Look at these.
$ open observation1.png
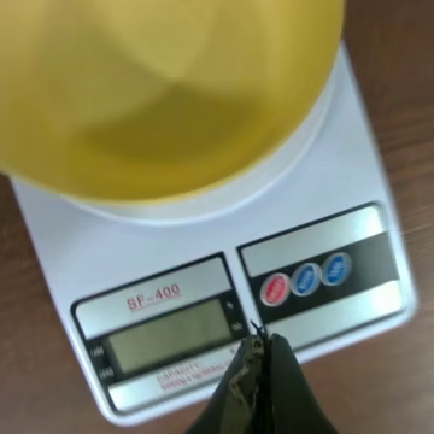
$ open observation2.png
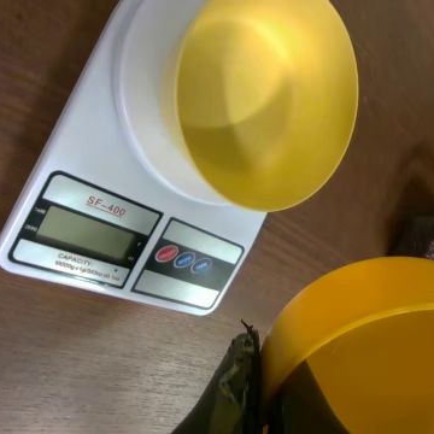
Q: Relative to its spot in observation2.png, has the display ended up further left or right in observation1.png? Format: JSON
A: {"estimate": "right"}
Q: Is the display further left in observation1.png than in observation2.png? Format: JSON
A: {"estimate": "no"}
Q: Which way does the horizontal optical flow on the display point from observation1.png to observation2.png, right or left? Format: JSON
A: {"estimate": "left"}
